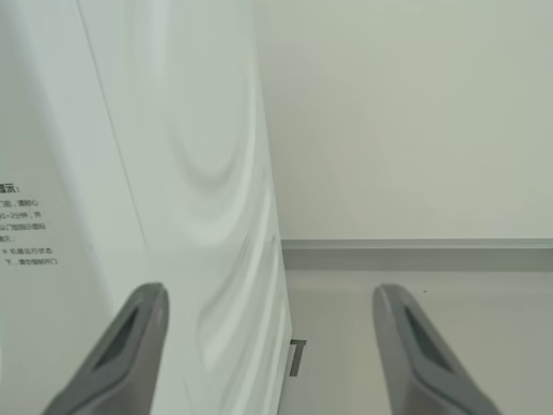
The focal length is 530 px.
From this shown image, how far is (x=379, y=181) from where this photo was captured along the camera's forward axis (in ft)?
3.065

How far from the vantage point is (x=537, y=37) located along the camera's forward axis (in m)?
0.811

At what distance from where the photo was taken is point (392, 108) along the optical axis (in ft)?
2.888

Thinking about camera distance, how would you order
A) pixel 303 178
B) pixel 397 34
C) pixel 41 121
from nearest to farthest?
pixel 41 121
pixel 397 34
pixel 303 178

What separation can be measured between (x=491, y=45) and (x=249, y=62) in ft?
1.286

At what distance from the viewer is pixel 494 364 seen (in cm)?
78.9

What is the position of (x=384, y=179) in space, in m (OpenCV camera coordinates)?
(0.180, -0.048, 0.931)

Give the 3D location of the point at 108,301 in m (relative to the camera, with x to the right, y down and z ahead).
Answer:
(-0.092, 0.050, 0.277)

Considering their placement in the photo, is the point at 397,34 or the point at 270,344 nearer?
the point at 270,344

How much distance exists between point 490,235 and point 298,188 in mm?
347

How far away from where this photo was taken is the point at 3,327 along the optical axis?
0.293 m

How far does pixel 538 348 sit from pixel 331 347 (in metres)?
0.320

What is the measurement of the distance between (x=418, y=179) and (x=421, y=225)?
8.7cm

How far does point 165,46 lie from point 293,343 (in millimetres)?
609

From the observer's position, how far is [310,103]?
0.895m

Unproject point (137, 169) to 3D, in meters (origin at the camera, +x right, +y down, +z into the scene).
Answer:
(-0.085, -0.023, 0.320)

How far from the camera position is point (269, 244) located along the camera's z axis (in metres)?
0.719

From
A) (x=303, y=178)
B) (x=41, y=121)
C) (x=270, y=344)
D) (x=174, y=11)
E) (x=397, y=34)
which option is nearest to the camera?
(x=41, y=121)

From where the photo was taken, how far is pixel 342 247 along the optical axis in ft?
3.278

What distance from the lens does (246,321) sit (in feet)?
1.837

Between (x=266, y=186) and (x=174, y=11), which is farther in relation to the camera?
(x=266, y=186)

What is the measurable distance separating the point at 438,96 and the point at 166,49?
0.587m

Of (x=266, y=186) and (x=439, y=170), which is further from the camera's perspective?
(x=439, y=170)
